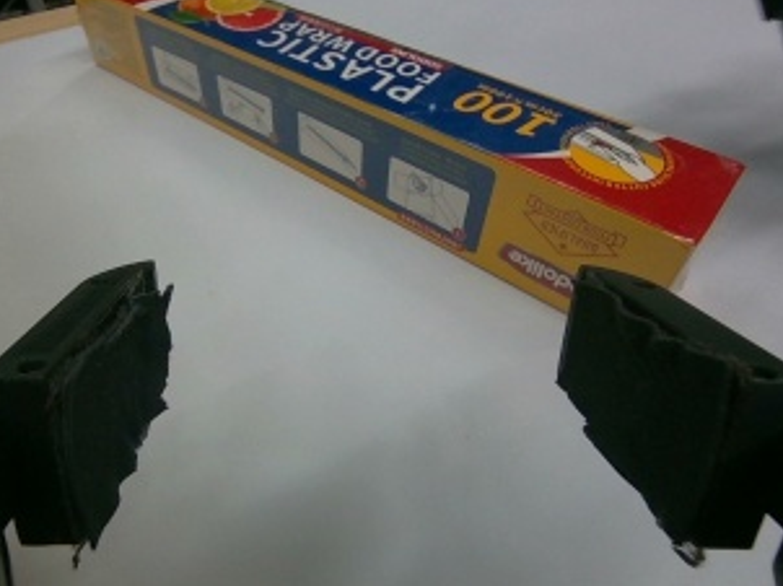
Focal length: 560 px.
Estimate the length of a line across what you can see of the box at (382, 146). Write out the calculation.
True size ≈ 6.9 cm
Edges: (363, 204), (416, 49)
Size in pixels = sqrt((416 - 363)^2 + (204 - 49)^2) = 164 px
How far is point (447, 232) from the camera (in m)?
0.233
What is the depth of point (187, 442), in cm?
18.3
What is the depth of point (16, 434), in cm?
6.6
